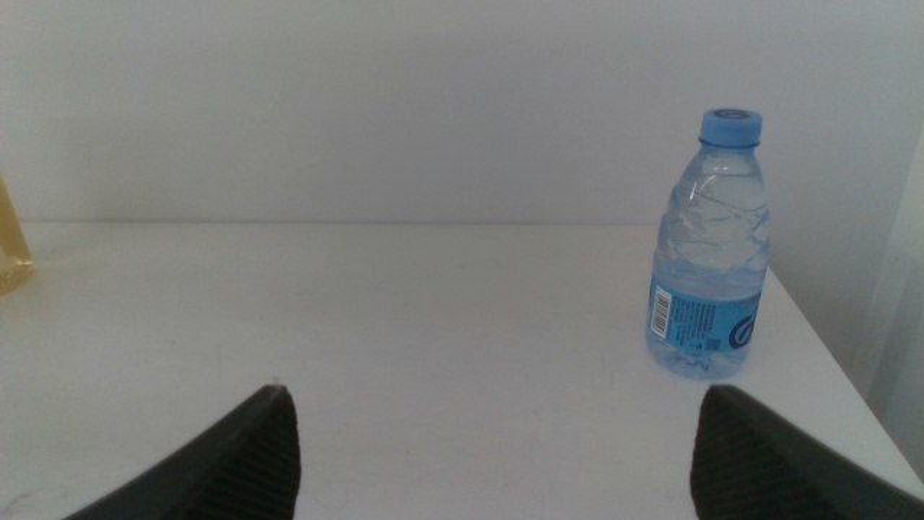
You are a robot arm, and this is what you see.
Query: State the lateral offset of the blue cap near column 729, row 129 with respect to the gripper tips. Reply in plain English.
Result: To be in line with the blue cap near column 729, row 129, the fingertips should slide 136 millimeters right.
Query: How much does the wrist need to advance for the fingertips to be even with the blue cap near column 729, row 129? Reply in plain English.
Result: Projected onto the approach axis, the distance from the fingertips to the blue cap near column 729, row 129 comes to 255 millimeters.
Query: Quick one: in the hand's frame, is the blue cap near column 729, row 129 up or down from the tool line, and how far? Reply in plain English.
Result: The vertical component of the blue cap near column 729, row 129's offset from the gripper axis, in the wrist image, is 14 millimeters up.
